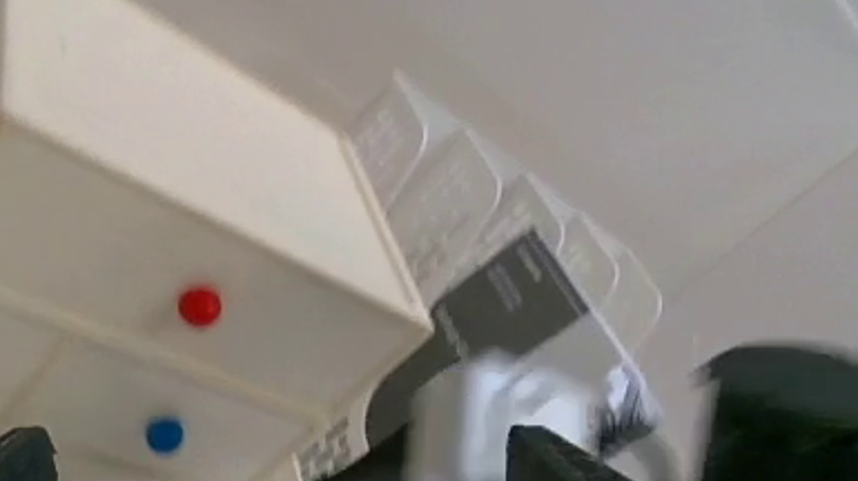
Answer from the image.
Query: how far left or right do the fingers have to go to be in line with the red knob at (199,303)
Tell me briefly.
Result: 0.040 m left or so.
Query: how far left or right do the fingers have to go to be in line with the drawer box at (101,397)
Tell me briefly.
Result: 0.091 m left or so.
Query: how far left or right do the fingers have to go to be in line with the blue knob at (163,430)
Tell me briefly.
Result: 0.065 m left or so.
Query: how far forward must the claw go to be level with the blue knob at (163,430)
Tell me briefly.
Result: About 0.160 m, forward only.
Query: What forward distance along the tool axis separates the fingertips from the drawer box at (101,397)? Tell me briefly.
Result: About 0.161 m, forward only.
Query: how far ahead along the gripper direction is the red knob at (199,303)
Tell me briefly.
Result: Approximately 0.171 m.
